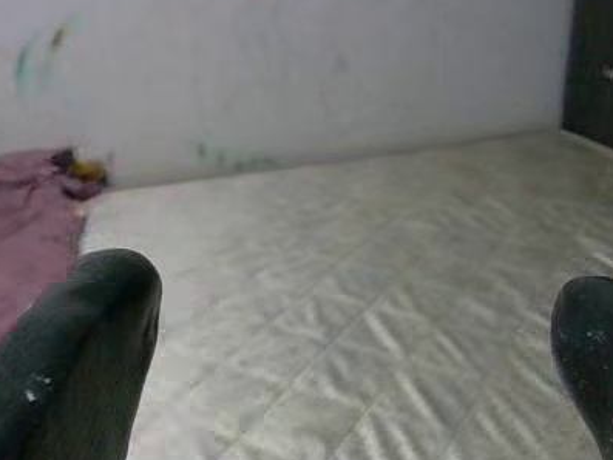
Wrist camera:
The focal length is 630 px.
Comparing how far point (17, 278) and point (70, 13) are from the camera, the nearer is point (17, 278).
In the comparison between point (346, 434) and point (298, 175), the closer to the camera is point (346, 434).
The distance between the lens and point (484, 249) is 96 cm.
